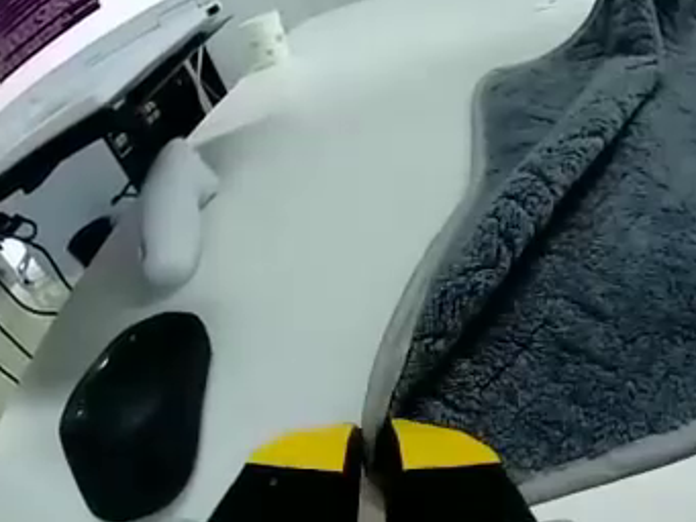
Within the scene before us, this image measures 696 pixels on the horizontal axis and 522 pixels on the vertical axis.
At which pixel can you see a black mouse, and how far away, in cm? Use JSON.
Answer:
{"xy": [137, 416], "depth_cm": 14.2}

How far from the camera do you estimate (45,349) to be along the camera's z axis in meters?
0.26

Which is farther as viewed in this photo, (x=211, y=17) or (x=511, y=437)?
(x=211, y=17)

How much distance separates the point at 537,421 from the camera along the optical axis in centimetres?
11.0

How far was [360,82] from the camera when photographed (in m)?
0.41

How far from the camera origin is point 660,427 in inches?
3.61

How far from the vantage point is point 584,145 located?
0.17 metres

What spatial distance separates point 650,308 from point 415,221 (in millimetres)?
119

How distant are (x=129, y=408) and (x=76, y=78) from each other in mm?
355

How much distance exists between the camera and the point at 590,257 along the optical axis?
0.14 m

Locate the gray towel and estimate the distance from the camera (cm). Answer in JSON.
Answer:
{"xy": [686, 253], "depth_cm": 12.3}

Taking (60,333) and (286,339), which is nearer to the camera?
(286,339)

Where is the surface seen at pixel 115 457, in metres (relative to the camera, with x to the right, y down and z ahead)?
(-0.086, 0.073, 0.131)

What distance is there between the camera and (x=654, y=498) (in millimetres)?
82

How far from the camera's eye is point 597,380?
0.11 meters

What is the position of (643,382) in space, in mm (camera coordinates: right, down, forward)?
(87, 38, 103)

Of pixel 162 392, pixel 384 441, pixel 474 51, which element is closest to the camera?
pixel 384 441

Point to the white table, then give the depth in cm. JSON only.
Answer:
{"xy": [296, 233], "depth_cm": 24.1}

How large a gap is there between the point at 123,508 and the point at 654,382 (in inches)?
7.32

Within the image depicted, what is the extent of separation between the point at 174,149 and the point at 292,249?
0.14 metres
